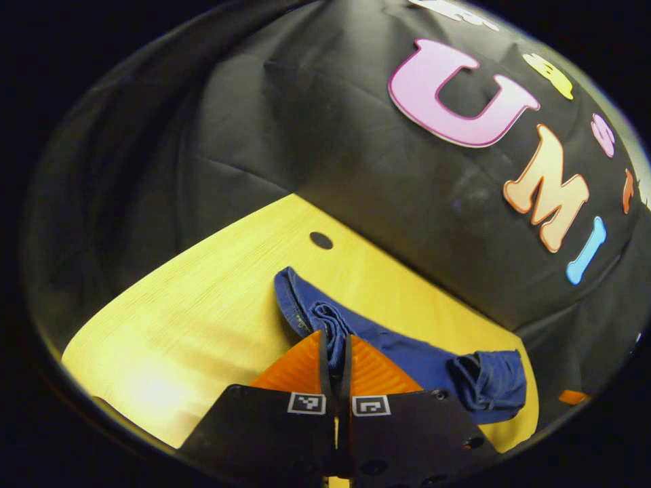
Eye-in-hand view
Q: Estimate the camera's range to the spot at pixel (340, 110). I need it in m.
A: Approximately 0.390 m
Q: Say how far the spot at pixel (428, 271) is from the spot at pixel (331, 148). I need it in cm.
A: Approximately 41.7 cm
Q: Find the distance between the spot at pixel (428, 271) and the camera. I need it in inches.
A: Approximately 20.1 in
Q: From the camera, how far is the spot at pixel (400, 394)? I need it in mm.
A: Approximately 62 mm
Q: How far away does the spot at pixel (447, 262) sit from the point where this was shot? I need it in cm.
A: Approximately 48.3 cm
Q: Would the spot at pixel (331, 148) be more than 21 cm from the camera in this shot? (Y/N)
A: Y
